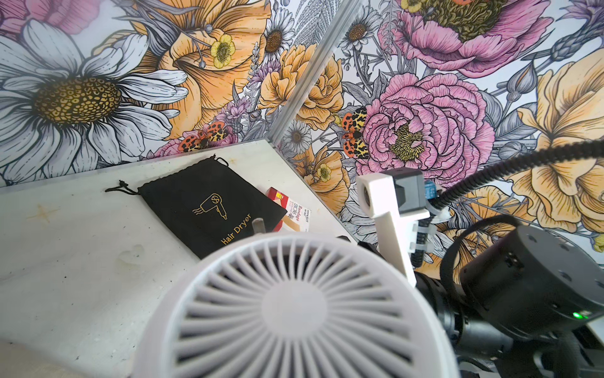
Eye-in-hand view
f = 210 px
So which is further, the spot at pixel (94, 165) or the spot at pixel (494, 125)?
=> the spot at pixel (494, 125)
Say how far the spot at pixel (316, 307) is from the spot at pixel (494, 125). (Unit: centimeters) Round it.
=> 69 centimetres
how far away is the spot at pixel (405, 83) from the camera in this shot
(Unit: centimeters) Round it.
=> 60 centimetres
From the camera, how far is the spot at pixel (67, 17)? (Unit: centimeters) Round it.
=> 26 centimetres
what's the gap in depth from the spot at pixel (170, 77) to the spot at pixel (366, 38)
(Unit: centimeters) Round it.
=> 22 centimetres
